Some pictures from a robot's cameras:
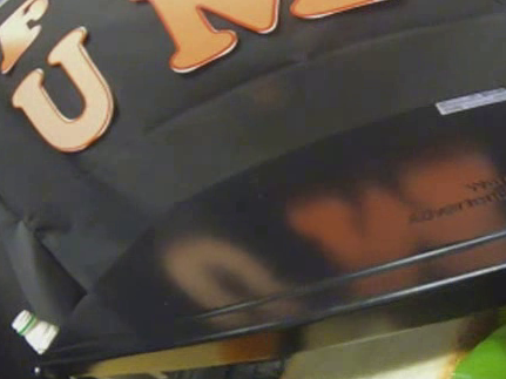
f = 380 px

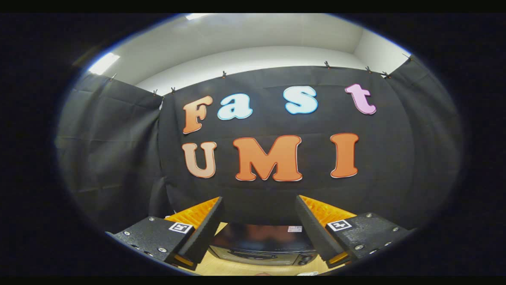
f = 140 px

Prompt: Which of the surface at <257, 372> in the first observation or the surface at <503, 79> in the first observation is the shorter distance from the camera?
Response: surface at <257, 372> in the first observation

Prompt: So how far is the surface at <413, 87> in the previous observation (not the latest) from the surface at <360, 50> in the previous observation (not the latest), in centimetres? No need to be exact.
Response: 10

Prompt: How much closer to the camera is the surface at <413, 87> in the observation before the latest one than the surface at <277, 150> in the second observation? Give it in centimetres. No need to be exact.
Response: 25

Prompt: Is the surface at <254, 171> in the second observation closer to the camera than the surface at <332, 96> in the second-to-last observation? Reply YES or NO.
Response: NO

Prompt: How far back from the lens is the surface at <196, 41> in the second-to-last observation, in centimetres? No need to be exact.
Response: 56

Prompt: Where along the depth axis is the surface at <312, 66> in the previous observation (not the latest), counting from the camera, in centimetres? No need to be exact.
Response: 55

